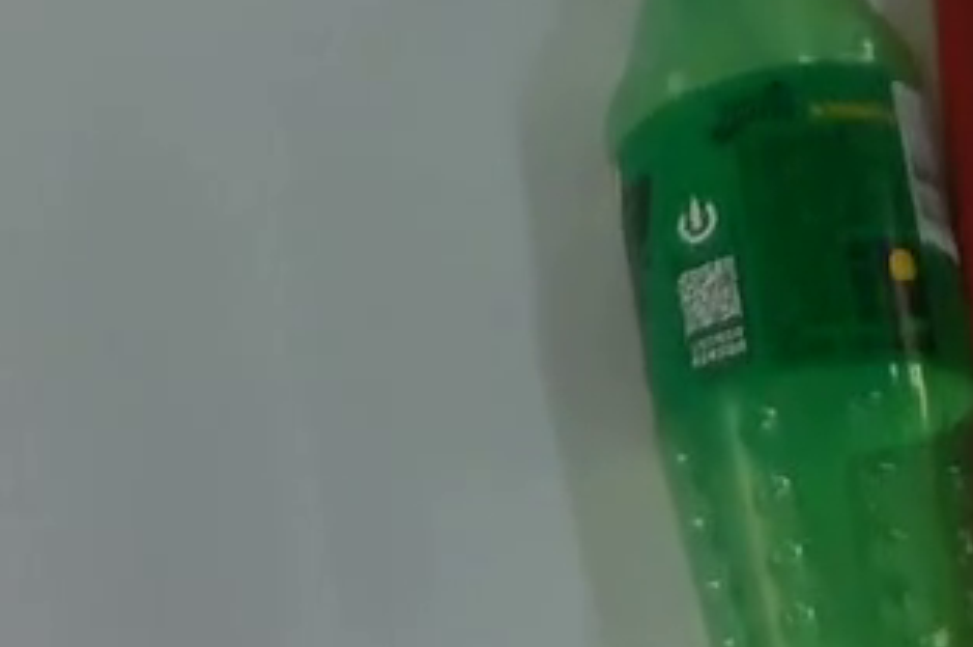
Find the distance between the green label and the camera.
35.0 centimetres
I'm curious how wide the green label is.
5.7 centimetres
